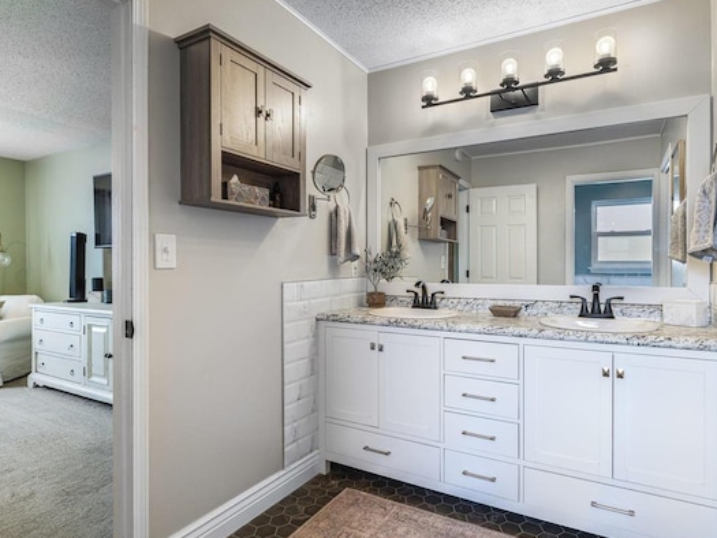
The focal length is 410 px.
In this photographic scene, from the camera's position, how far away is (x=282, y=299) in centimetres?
215

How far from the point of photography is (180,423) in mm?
1635

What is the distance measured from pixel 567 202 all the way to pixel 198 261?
6.33 ft

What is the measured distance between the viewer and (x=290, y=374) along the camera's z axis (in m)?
2.19

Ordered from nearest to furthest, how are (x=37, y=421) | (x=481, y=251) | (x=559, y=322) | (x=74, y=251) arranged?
1. (x=559, y=322)
2. (x=481, y=251)
3. (x=37, y=421)
4. (x=74, y=251)

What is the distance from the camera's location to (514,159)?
2.40 metres

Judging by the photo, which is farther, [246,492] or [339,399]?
[339,399]

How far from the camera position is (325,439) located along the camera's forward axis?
233 cm

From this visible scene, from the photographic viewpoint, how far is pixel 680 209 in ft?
6.19

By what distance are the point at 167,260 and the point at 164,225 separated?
13cm

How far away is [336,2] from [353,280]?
5.10 ft

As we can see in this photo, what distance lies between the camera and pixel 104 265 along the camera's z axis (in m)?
4.50

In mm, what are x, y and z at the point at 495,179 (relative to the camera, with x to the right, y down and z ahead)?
(823, -536, 2457)

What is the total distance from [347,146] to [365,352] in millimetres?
1327

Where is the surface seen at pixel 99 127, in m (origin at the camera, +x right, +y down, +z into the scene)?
(-2.52, -1.37, 4.10)

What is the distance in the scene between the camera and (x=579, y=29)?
221 centimetres

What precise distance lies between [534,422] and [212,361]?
1429mm

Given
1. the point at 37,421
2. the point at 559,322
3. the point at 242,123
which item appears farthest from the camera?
the point at 37,421

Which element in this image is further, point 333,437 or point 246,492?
point 333,437

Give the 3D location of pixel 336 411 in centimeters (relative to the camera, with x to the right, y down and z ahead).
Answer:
(-12, 80, 230)

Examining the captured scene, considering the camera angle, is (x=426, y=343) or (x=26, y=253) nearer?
(x=426, y=343)

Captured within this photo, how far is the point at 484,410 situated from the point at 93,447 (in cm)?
258

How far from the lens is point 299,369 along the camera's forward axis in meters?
2.25
